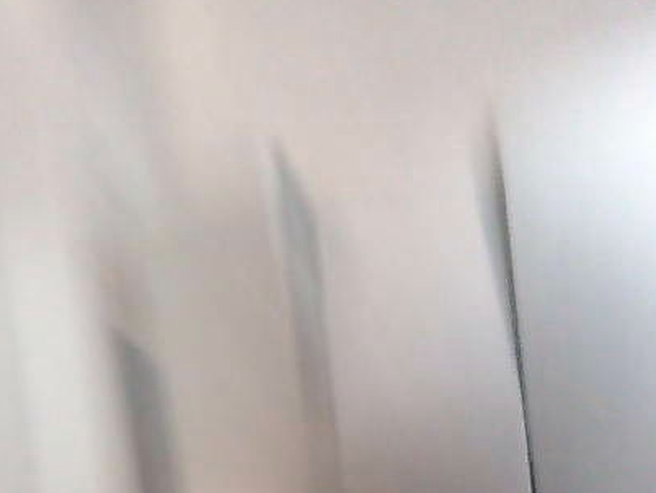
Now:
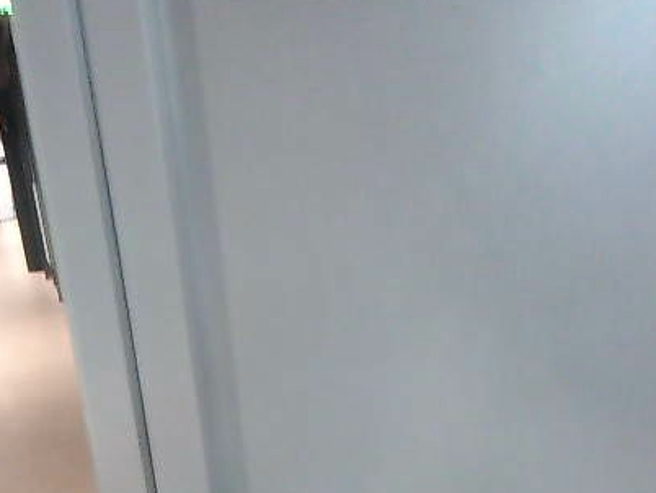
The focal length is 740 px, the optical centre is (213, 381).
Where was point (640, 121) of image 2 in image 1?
out of view
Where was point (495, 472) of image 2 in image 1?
out of view
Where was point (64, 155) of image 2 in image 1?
out of view
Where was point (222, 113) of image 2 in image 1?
out of view
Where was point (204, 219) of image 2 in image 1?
out of view
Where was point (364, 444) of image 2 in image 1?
out of view
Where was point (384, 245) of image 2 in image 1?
out of view
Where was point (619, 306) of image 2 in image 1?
out of view
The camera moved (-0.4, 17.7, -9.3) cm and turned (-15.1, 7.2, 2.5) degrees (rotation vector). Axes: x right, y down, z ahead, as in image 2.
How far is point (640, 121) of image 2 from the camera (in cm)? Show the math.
In image 1: out of view, so can't triangulate
Depth ≈ 23.6 cm
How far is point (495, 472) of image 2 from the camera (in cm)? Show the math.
In image 1: out of view, so can't triangulate
Depth ≈ 27.2 cm
